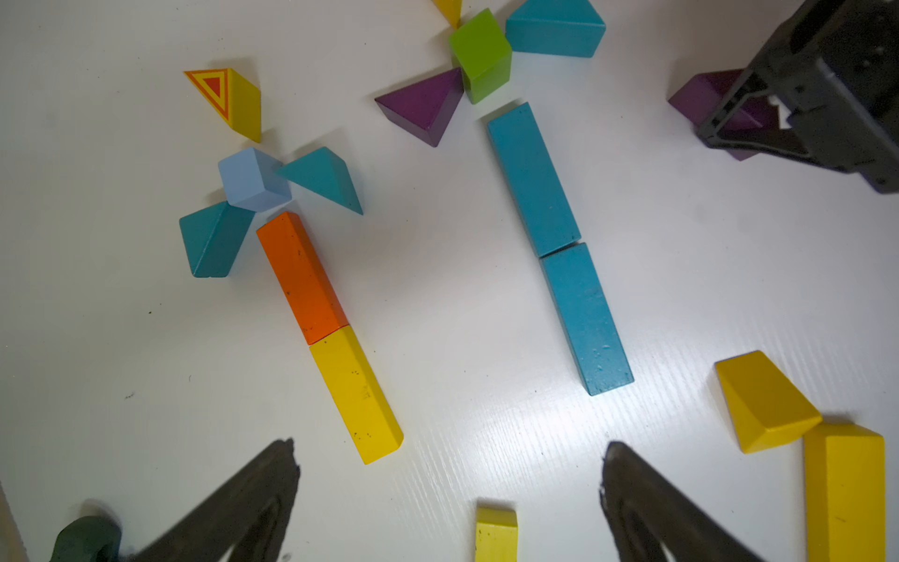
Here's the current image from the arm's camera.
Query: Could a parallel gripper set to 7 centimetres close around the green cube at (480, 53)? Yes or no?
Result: yes
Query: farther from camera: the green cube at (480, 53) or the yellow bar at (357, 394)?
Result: the yellow bar
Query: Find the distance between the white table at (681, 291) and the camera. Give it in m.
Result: 0.206 metres
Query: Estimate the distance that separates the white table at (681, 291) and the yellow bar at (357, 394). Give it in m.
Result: 0.229 metres
